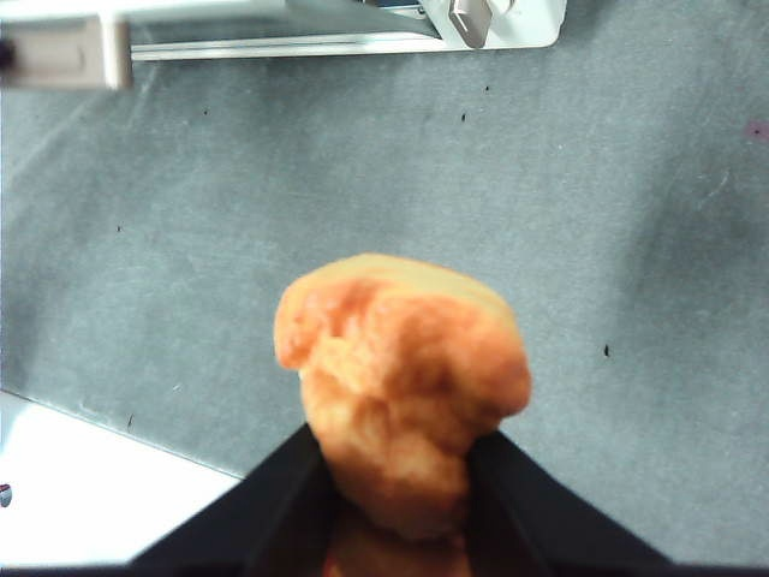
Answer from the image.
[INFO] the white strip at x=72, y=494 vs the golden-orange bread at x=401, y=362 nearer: golden-orange bread
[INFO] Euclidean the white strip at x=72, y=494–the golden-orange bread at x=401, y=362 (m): 0.46
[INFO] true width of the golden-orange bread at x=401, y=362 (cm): 4
